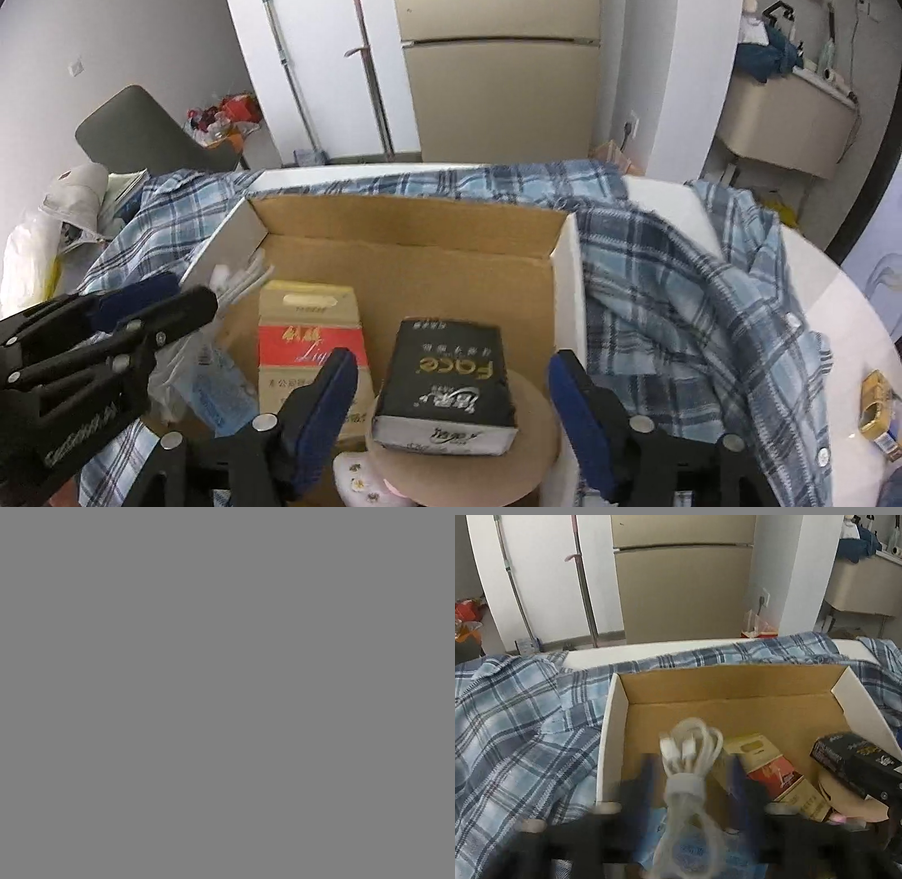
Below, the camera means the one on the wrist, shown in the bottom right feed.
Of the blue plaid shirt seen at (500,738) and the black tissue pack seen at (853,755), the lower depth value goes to the black tissue pack.
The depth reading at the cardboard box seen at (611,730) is 0.18 metres.
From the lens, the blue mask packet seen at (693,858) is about 0.12 metres away.
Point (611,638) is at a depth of 1.55 metres.
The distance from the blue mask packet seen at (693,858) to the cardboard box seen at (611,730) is 0.10 metres.
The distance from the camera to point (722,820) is 0.16 metres.
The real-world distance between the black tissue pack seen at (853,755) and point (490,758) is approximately 0.29 metres.
